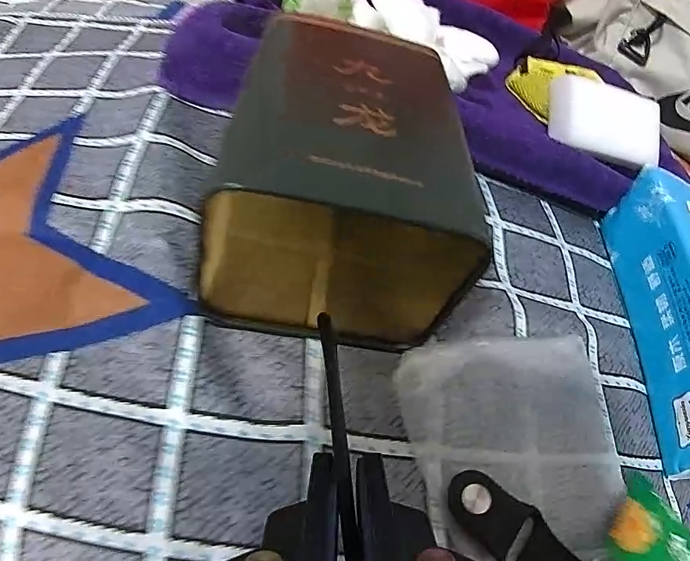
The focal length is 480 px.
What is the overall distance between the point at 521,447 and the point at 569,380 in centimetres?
4.4

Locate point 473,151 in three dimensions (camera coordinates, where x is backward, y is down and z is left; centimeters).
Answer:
(-24.1, -6.9, -6.7)

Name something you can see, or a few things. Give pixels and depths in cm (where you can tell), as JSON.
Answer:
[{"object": "clear pouch", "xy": [508, 405]}, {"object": "tissues", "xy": [430, 26], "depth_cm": 26.7}, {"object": "tin", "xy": [344, 178], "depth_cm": 12.3}, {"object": "towel", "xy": [508, 131], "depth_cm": 23.1}]

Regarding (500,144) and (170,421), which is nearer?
(170,421)

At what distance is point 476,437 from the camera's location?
0.159 metres

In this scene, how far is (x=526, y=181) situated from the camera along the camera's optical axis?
0.823 ft

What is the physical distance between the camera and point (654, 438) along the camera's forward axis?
186mm

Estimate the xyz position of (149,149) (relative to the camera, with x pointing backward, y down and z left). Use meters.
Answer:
(-0.194, -0.060, 0.084)

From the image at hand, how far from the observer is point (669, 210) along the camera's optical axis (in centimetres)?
20.5

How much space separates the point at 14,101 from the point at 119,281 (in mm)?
141

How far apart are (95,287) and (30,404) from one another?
1.85 inches

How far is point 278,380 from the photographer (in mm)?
151

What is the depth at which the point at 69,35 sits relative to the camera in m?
0.239

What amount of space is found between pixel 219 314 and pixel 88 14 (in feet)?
0.838

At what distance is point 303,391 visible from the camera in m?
0.151

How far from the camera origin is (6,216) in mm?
155

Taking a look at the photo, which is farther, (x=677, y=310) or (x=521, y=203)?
(x=521, y=203)

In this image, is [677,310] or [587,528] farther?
[677,310]
